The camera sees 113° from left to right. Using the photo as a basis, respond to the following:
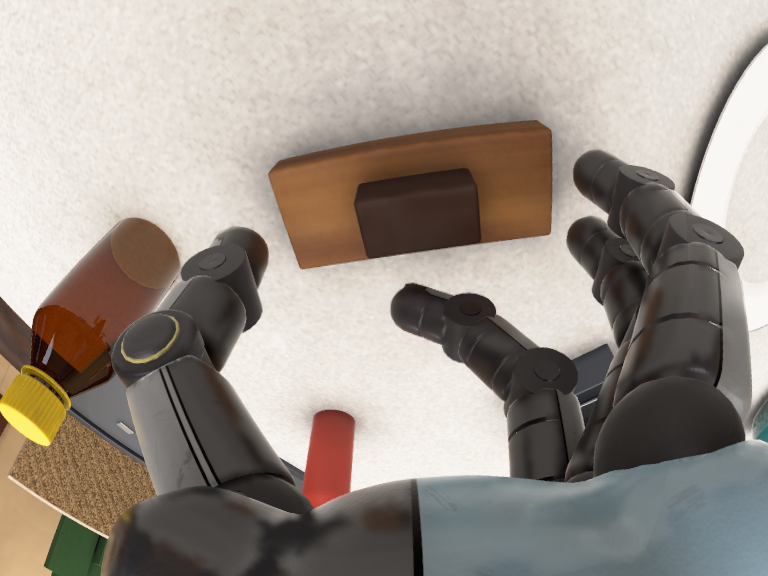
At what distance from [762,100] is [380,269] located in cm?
26.0

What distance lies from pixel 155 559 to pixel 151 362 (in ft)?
0.223

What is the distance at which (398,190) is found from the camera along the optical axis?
0.152m

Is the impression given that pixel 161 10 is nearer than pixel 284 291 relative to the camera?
Yes

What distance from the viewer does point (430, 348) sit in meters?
0.257

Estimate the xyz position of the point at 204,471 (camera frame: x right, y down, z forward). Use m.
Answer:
(-0.035, 0.036, 0.064)

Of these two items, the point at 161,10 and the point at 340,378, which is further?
the point at 340,378

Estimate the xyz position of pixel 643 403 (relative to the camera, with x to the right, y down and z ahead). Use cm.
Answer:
(3.6, 1.6, 4.4)

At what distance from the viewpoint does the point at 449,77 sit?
15.5 centimetres

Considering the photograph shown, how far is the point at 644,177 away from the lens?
10.4cm

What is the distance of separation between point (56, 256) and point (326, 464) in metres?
0.256

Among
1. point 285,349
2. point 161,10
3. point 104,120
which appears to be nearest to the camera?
point 161,10

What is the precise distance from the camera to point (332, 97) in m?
0.162

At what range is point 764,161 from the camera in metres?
0.158

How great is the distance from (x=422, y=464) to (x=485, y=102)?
0.329 m

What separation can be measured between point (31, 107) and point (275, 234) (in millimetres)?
184

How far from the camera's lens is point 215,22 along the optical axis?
0.448 feet

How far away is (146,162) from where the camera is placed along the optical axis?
0.583 feet

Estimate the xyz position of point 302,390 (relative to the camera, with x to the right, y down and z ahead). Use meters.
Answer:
(-0.063, 0.079, 0.288)

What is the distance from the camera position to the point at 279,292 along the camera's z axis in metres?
0.230

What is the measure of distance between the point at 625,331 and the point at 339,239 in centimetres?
13.2

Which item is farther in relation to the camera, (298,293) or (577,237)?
(298,293)

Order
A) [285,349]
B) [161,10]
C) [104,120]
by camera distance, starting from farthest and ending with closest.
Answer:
1. [285,349]
2. [104,120]
3. [161,10]
